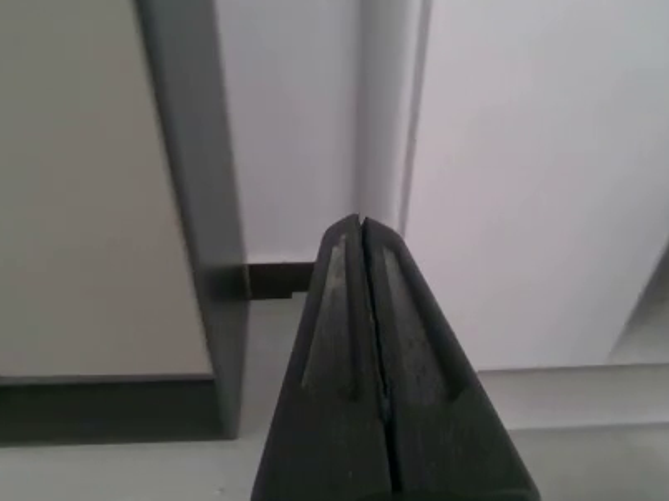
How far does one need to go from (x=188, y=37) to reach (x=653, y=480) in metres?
0.633

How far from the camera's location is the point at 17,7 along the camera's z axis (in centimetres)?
29.3

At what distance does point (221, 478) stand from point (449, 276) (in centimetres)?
32.9

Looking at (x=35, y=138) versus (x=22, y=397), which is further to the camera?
(x=22, y=397)

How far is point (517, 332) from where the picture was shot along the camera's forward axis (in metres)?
0.497

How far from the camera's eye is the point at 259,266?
732mm

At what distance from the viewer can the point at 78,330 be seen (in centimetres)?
45.9

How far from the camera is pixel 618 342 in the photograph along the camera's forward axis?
564mm

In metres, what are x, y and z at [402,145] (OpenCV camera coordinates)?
(0.044, -0.070, 0.361)

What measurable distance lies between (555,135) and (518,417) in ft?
1.231

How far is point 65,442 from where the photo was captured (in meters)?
0.572

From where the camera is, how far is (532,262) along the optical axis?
440mm

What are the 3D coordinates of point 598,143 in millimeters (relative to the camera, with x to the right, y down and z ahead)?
(178, -73, 372)

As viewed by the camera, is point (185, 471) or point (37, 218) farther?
point (185, 471)

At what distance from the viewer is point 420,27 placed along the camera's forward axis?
0.314 metres

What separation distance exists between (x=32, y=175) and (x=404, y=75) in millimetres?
254

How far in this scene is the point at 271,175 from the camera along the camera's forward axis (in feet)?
2.123

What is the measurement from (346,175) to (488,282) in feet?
0.798

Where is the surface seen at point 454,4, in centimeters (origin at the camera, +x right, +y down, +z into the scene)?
(6.7, -13.9, 30.8)

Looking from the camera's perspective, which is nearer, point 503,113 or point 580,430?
point 503,113

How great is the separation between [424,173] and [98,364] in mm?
338
